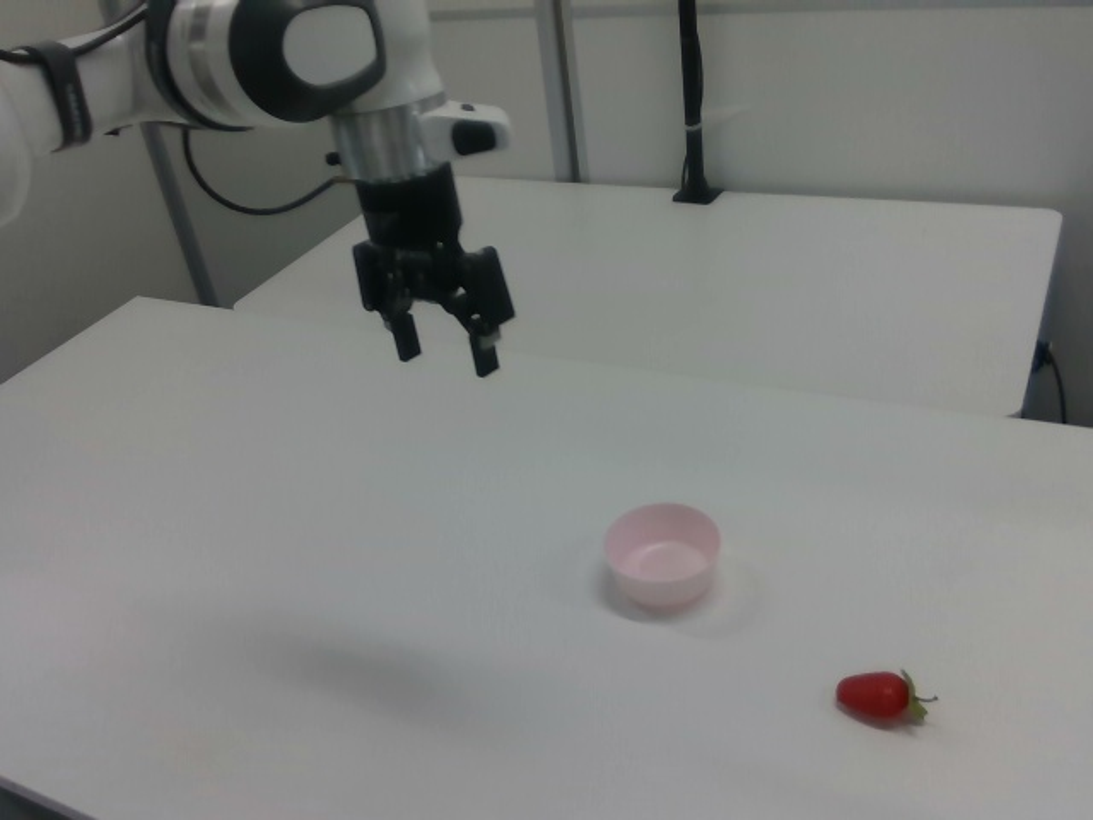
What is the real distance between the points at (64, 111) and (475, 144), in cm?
27.3
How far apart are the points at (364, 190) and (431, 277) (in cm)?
8.2
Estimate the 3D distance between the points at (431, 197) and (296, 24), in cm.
16.6
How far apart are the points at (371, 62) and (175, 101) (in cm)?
14.1
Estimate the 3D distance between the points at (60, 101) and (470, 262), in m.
0.289
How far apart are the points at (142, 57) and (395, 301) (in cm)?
25.6
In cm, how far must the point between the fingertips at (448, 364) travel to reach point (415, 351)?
4.4
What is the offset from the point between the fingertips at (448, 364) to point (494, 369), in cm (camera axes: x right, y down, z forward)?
4.0, 0.5, -3.0
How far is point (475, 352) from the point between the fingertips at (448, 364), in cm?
5.4
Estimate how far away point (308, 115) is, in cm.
67.7
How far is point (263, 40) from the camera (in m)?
0.637
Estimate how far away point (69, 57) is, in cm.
66.2
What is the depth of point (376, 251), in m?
0.849
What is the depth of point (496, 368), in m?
0.834
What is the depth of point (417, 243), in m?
0.778
